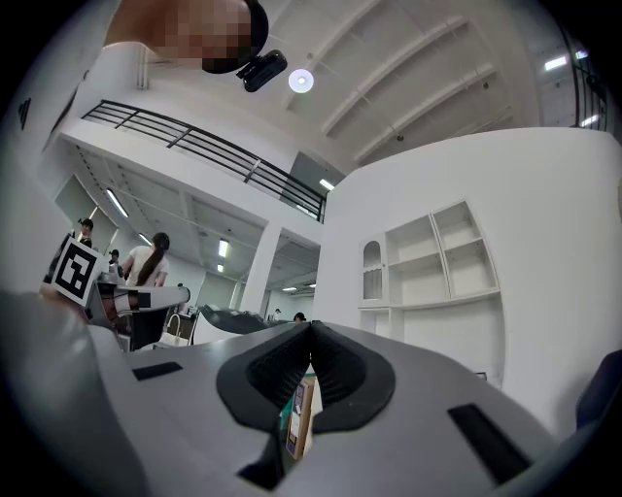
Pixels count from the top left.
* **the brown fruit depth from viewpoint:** Brown fruit not visible
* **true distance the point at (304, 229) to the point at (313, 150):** 2.47 m
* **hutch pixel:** (431, 257)
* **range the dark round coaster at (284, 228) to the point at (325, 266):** Not visible
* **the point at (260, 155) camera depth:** 2.64 m
